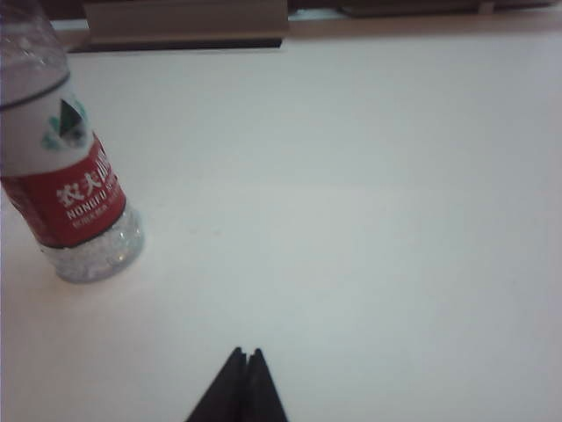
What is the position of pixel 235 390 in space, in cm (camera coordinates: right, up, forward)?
(-1.0, -3.6, 8.0)

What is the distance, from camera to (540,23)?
0.612 m

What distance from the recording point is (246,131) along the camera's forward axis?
0.420 metres

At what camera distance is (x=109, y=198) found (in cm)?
25.6

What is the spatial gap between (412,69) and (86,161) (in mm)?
421

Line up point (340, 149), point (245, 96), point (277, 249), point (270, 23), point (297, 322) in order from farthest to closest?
1. point (270, 23)
2. point (245, 96)
3. point (340, 149)
4. point (277, 249)
5. point (297, 322)

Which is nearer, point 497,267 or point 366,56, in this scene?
point 497,267

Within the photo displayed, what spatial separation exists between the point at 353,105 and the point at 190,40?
38.2 centimetres

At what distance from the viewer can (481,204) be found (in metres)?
0.302

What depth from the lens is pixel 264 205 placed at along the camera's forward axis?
0.322m

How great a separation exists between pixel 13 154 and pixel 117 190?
0.067m

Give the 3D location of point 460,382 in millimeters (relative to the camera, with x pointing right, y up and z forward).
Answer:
(87, -86, 200)

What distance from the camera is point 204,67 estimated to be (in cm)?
58.2

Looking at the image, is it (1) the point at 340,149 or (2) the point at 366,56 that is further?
(2) the point at 366,56

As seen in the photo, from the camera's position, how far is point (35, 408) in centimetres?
20.8

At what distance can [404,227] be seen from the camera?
28.9cm

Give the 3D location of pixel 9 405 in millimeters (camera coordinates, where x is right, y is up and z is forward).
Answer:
(-147, -104, 210)

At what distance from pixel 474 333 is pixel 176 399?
0.163 metres

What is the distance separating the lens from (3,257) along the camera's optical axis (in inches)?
11.84

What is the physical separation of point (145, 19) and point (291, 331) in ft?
2.228

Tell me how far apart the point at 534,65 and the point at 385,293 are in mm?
413

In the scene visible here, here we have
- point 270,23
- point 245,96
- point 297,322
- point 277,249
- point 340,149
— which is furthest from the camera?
point 270,23

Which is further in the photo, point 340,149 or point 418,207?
point 340,149
